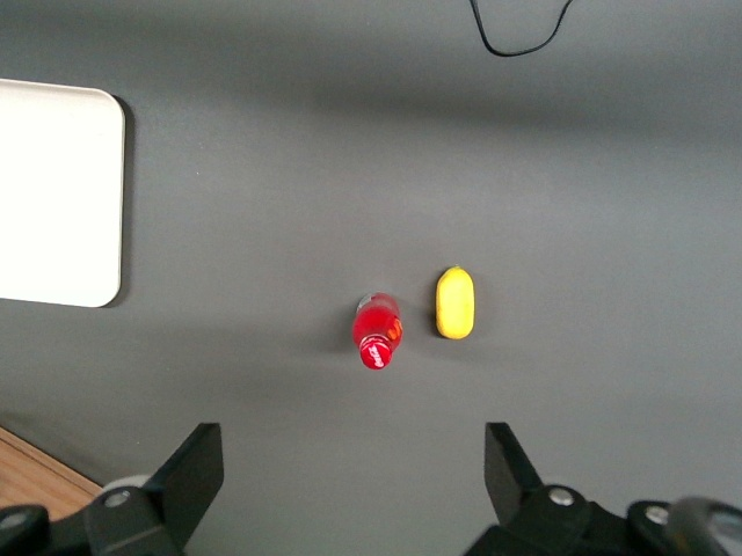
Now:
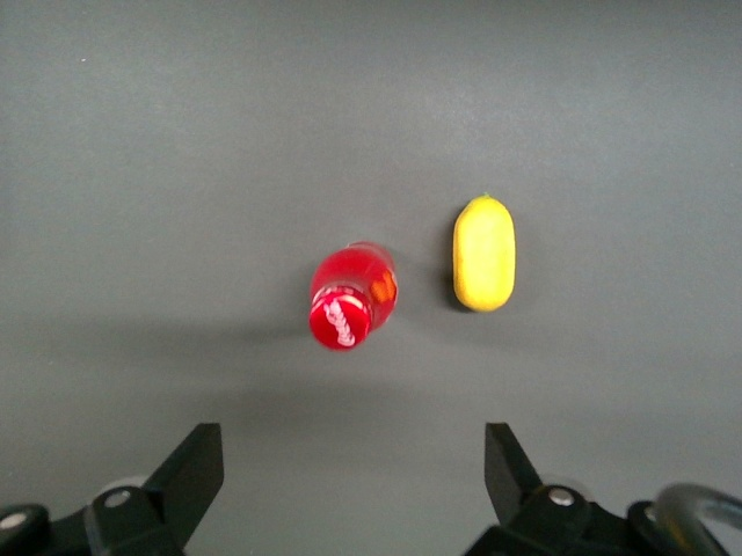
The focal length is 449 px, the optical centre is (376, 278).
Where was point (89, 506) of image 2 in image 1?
on the gripper
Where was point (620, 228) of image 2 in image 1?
[545, 285]
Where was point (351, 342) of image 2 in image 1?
[382, 365]
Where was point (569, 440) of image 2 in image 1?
[512, 423]
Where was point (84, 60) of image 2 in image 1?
[196, 173]
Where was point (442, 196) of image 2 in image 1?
[429, 263]
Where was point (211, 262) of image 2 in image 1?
[276, 304]
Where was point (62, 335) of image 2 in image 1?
[174, 350]
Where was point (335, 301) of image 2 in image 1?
[374, 345]
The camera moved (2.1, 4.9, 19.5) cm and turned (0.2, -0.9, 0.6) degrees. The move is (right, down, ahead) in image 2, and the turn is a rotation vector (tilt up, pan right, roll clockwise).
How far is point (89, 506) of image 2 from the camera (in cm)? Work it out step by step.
Same point in image 1: it moves with the camera, so can't triangulate
Depth by eye ≈ 9.3 cm
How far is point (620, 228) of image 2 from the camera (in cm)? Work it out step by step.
Same point in image 1: (545, 285)
Lens distortion: small
Corrected for the turn = (545, 285) rotated by (-0.2, 0.9, -0.6) degrees = (553, 285)
Disparity in x = 553 - 620 = -67 px
Pixels from centre = 553 - 376 = 177 px
Depth = (focal length × move right - pixels from centre × move ahead) / disparity = (449 × 2.1 - 177 × 19.5) / (-67) = (942.9 - 3451.5) / (-67) = -2508.6 / (-67) = 37.4 cm
